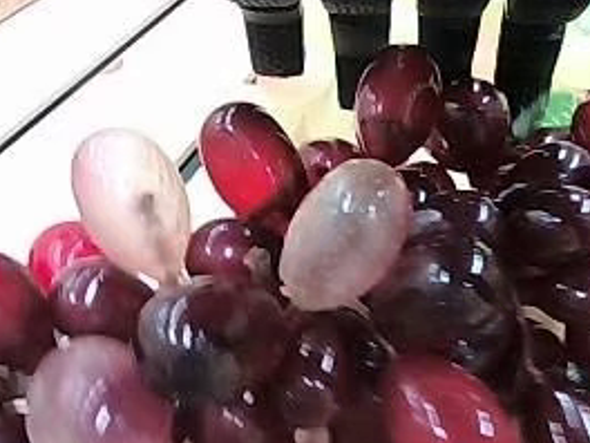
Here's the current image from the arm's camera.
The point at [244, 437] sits 0.118 m from the camera.
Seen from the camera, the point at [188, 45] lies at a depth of 0.281 m.
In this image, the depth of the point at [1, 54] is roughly 0.301 m.
